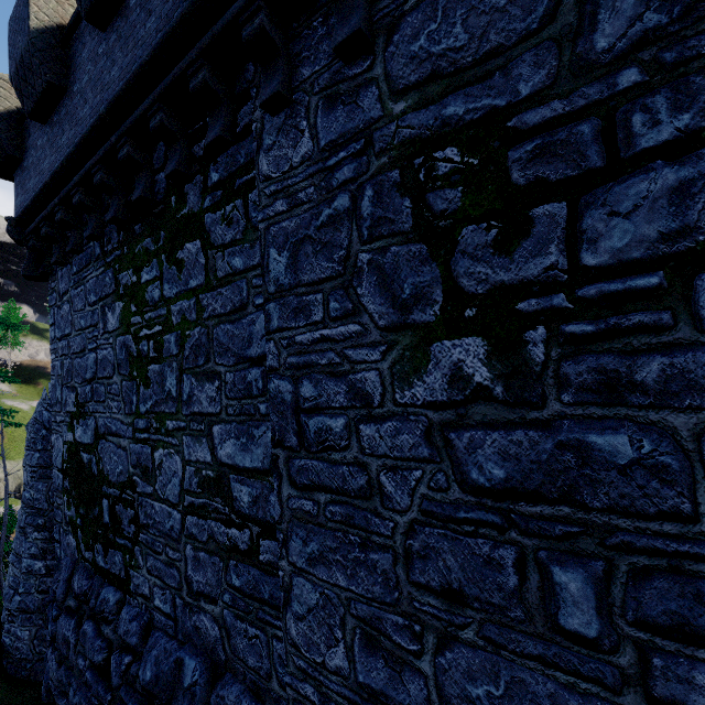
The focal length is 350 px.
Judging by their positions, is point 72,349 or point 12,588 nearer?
point 72,349

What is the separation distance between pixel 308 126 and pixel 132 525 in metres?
6.50

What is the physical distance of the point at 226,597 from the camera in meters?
4.35

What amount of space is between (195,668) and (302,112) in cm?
667

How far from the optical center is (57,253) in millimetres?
7648

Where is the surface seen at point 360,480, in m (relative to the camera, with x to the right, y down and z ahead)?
(0.07, 1.16, 3.18)

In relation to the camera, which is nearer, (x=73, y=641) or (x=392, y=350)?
(x=392, y=350)

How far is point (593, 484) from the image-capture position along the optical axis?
7.13 ft

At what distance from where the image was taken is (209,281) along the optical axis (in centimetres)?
458

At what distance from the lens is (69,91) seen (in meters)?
6.26

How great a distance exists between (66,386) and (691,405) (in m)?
10.0

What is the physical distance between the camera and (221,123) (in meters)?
4.16

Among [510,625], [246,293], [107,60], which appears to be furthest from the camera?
[107,60]

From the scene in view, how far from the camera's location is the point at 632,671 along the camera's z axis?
81.0 inches

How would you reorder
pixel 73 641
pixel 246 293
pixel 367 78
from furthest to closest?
pixel 73 641 > pixel 246 293 > pixel 367 78

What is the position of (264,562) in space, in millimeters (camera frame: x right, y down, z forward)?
(-977, 2342, 3934)

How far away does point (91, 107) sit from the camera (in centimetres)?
565

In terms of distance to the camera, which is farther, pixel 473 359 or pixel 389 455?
pixel 389 455

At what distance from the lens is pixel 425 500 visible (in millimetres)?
2816

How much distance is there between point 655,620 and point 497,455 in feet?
3.82

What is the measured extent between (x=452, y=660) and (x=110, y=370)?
6.66 m

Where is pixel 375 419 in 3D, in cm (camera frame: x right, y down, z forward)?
(20, 59, 310)

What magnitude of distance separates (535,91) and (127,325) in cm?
637
